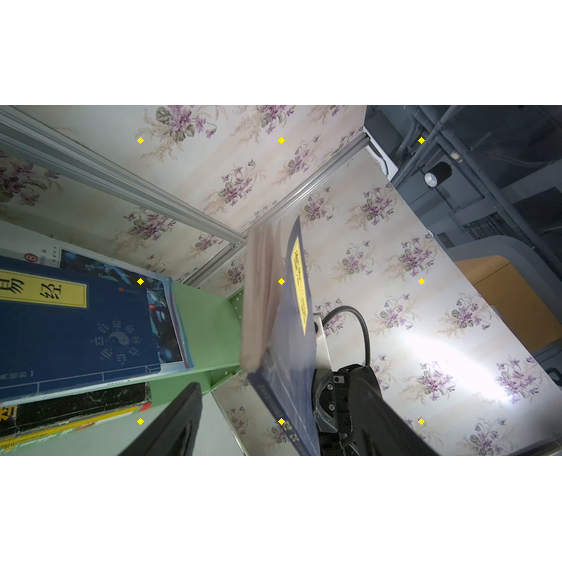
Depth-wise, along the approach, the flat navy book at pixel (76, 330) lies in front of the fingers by 116 millimetres.
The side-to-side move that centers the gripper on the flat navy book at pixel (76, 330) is 225 millimetres to the left.
